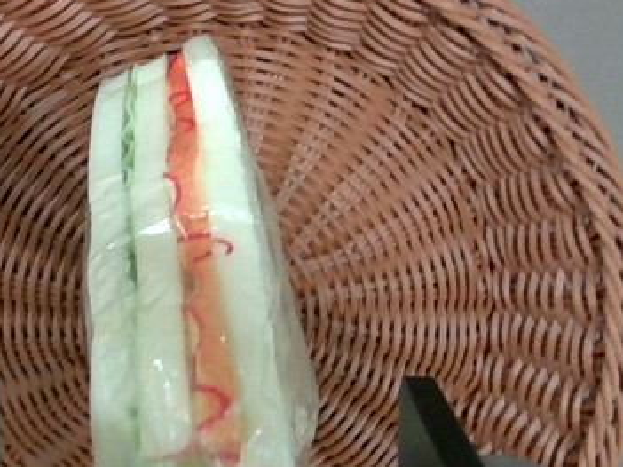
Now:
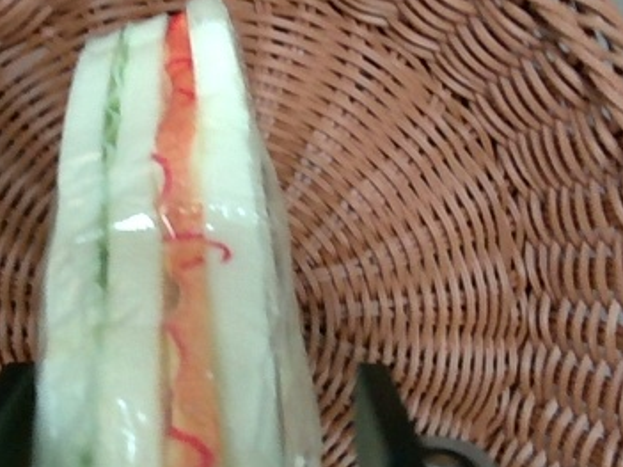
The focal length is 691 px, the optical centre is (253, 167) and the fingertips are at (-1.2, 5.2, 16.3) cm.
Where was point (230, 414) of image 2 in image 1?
[241, 366]
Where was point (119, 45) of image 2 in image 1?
[129, 84]
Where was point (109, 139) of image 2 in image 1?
[127, 163]
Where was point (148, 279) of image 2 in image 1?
[169, 271]
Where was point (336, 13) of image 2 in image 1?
[309, 42]
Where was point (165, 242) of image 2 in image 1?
[180, 242]
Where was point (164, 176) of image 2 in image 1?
[175, 190]
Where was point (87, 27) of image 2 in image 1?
[99, 69]
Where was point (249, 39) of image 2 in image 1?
[237, 70]
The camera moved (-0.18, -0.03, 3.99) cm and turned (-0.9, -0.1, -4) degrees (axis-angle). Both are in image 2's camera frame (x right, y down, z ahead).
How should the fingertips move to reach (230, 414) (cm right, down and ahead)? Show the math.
In image 1: (241, 366)
Lens distortion: small
Corrected for the turn = (241, 366) rotated by (0.9, 0.1, 4) degrees = (229, 353)
Shift in y = 353 - 414 = -61 px
Pixels from centre = 353 - 167 = 186 px
Depth = (focal length * move down - pixels from centre * move ahead) / shift = (691 * (-0.03) - 186 * 3.99) / (-61) = (-20.73 - 742.14) / (-61) = -762.87 / (-61) = 12.5 cm
Right of the camera = (x - centre x) * depth / focal length = (230 - 253) * 12.5 / 691 = -0.4 cm
Down from the camera = (y - centre y) * depth / focal length = (414 - 167) * 12.5 / 691 = 4.5 cm
Offset = (right, down, depth) - fingertips = (-0.4, 4.5, 12.5) - (-1.2, 5.2, 16.3) = (0.8, -0.7, -3.8) cm
Between the fingers? maybe
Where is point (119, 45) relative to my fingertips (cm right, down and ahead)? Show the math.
In image 1: (129, 84)
Lens distortion: small
Corrected for the turn = (129, 84) rotated by (0.9, 0.1, 4) degrees = (136, 65)
Shift in y = 65 - 45 = 20 px
Pixels from centre = 65 - 167 = -102 px
Depth = (focal length * move down - pixels from centre * move ahead) / shift = (691 * (-0.03) - (-102) * 3.99) / 20 = (-20.73 - (-406.98)) / 20 = 386.25 / 20 = 19.3 cm
Right of the camera = (x - centre x) * depth / focal length = (119 - 253) * 19.3 / 691 = -3.7 cm
Down from the camera = (y - centre y) * depth / focal length = (45 - 167) * 19.3 / 691 = -3.4 cm
Offset = (right, down, depth) - fingertips = (-3.7, -3.4, 19.3) - (-1.2, 5.2, 16.3) = (-2.5, -8.6, 3.0) cm
Between the fingers? no
